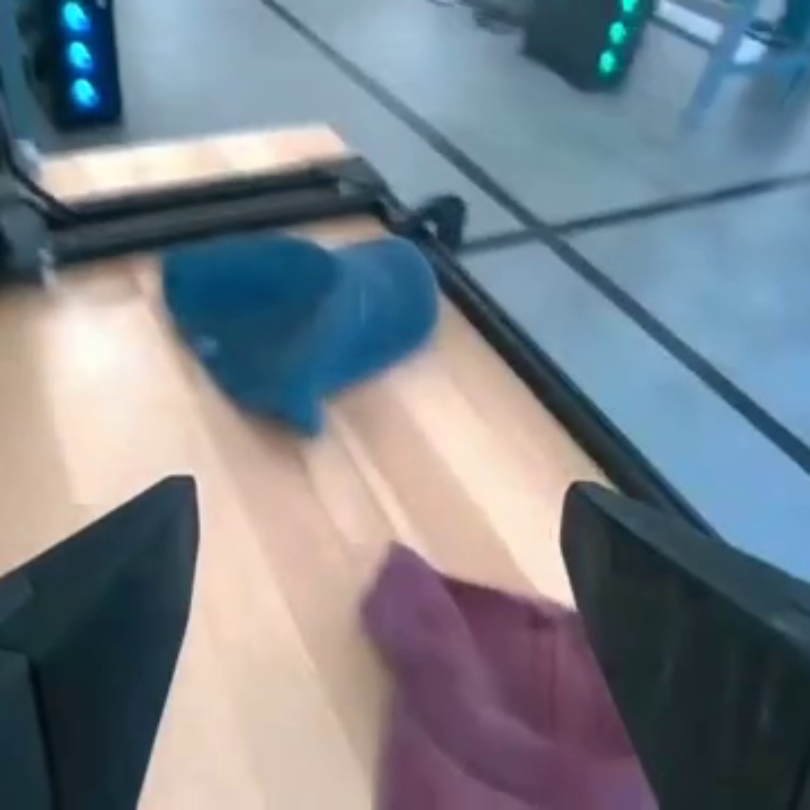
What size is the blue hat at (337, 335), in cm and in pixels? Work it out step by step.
Actual span ≈ 19.6 cm
Endpoints: (178, 335), (433, 335)
Apparent span = 433 − 178 = 255 px
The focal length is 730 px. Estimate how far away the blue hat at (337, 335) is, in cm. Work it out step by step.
Depth = focal length × actual span ÷ apparent span = 730 × 19.6 ÷ 255 = 56.1 cm
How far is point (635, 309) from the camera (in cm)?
218.0
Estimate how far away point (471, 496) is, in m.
0.479
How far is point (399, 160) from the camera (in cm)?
269.9
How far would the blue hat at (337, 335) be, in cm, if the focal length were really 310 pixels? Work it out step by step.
Depth = focal length × actual span ÷ apparent span = 310 × 19.6 ÷ 255 = 23.8 cm
